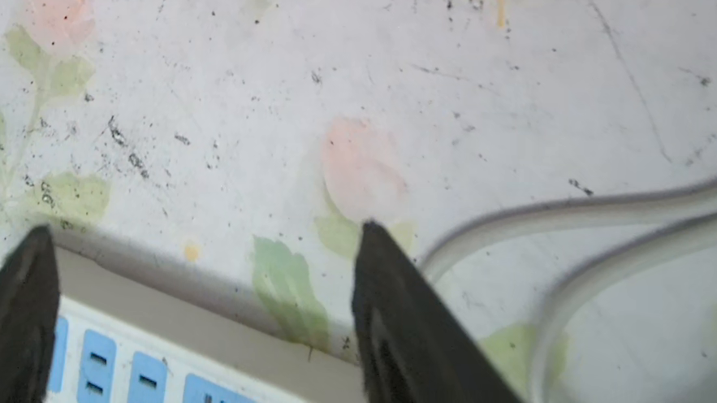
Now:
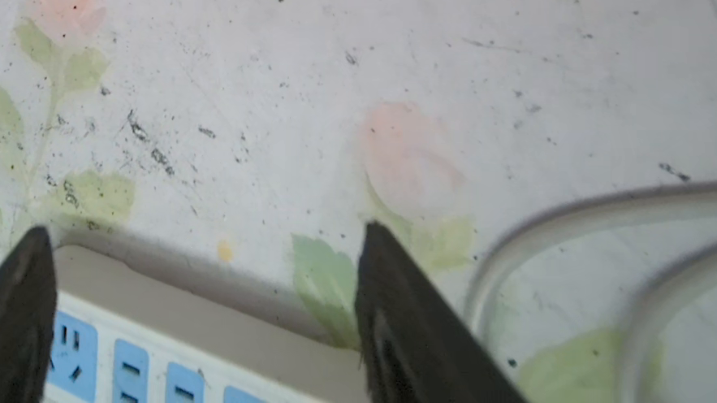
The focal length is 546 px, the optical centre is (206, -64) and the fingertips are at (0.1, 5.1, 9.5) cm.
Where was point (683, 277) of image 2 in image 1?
[584, 278]
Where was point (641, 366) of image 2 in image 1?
[549, 357]
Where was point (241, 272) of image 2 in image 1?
[205, 271]
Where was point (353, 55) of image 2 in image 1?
[318, 74]
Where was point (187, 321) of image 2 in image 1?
[156, 315]
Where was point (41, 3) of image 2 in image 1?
[33, 12]
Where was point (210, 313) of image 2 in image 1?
[176, 308]
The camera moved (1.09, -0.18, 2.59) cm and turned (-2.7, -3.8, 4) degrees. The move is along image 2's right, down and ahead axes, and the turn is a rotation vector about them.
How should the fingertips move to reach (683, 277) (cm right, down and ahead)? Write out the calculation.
Match in image 1: (584, 278)
Lens distortion: small, but non-square pixels can throw off triangulation
Estimated depth: about 17.0 cm
Right of the camera: about 14.9 cm
Down from the camera: about 9.9 cm
Offset = (right, down, depth) - fingertips = (14.9, 9.9, 17.0) - (0.1, 5.1, 9.5) = (14.8, 4.8, 7.5) cm
Between the fingers? no
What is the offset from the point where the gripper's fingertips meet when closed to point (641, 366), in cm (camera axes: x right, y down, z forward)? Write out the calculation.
Match in image 1: (549, 357)
Lens distortion: small
Without the rotation = (549, 357) rotated by (2.7, 3.8, -4) degrees = (617, 309)
Disparity in y = 309 - 366 = -57 px
Pixels from centre = 309 - (-64) = 373 px
Depth = (focal length * move down - pixels from centre * move ahead) / disparity = (546 * (-0.18) - 373 * 2.59) / (-57) = (-98.28 - 966.07) / (-57) = -1064.35 / (-57) = 18.7 cm
Right of the camera: about 15.0 cm
Down from the camera: about 13.7 cm
Offset = (right, down, depth) - fingertips = (15.0, 13.7, 18.7) - (0.1, 5.1, 9.5) = (14.9, 8.6, 9.2) cm
Between the fingers? no
